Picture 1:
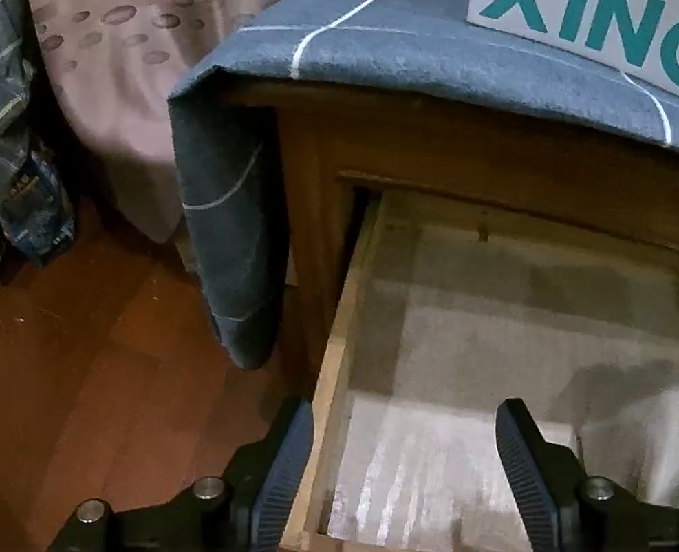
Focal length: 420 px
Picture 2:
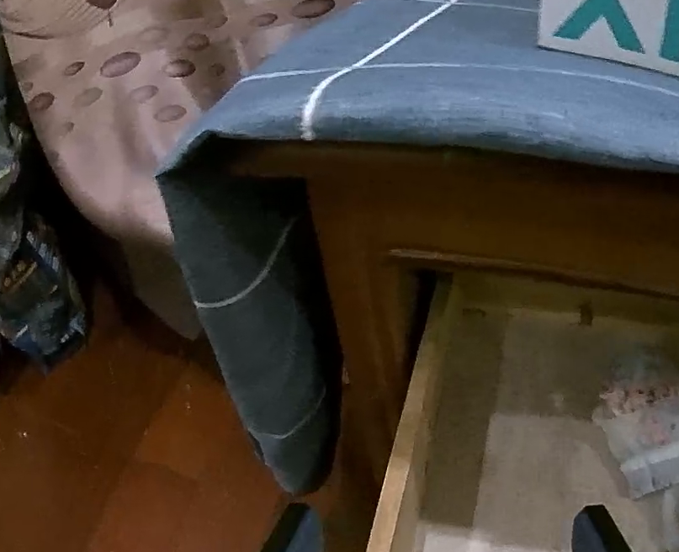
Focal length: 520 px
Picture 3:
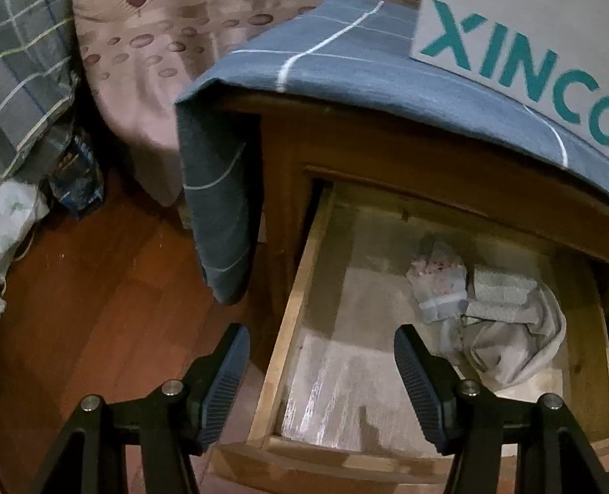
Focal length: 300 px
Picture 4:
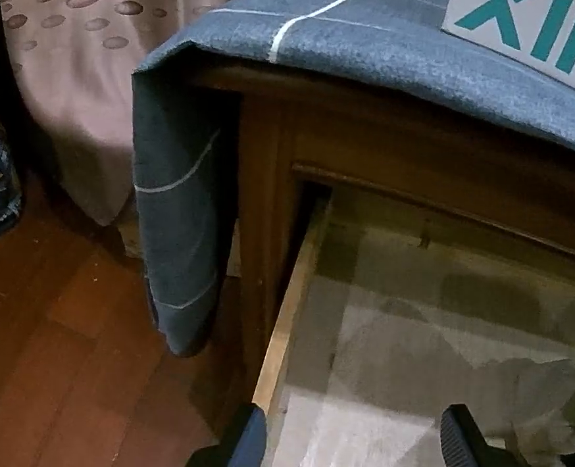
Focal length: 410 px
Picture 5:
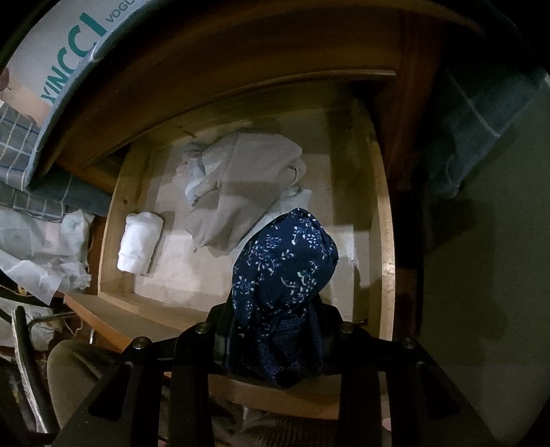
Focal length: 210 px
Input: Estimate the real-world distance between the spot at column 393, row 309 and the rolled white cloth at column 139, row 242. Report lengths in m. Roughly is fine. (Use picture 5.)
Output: 0.31
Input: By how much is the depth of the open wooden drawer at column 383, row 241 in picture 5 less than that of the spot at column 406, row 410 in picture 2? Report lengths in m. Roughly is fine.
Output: 0.11
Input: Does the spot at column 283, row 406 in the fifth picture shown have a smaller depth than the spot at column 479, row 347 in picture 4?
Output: Yes
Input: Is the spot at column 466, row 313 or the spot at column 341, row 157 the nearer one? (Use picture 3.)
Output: spot at column 341, row 157
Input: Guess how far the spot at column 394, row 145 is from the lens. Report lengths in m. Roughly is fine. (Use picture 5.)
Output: 0.16
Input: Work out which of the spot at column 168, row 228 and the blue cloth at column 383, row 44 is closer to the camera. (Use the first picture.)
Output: blue cloth at column 383, row 44
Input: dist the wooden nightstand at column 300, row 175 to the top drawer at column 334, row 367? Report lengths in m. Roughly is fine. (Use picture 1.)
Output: 0.11
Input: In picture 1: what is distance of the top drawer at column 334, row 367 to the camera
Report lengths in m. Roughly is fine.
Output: 0.23
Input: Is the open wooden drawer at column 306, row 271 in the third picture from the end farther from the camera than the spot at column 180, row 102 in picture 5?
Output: Yes
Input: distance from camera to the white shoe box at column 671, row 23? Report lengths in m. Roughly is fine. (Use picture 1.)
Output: 0.12
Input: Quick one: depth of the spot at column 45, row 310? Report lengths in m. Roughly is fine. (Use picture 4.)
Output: 0.60
